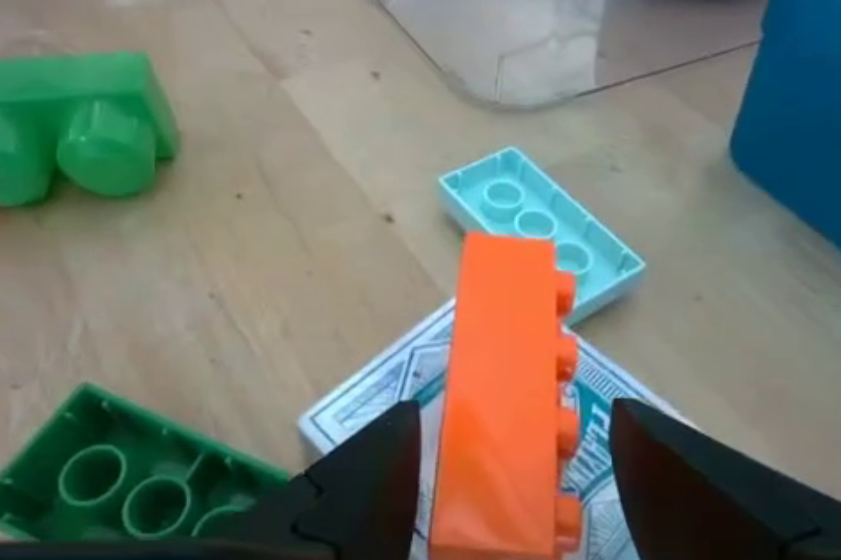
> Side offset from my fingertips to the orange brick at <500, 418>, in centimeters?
Left 0.4 cm
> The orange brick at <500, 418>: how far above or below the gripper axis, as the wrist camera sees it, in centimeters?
Up 0.7 cm
